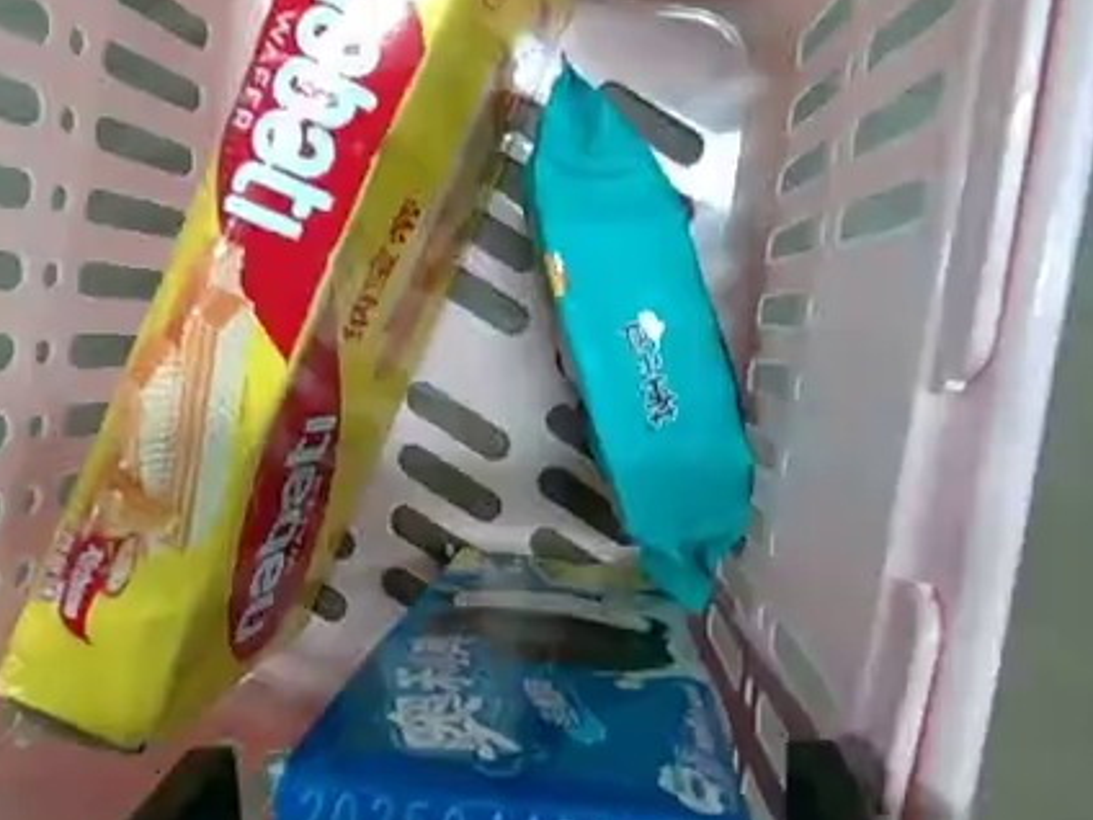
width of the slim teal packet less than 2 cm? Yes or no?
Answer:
No
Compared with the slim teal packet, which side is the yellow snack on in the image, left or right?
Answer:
Left
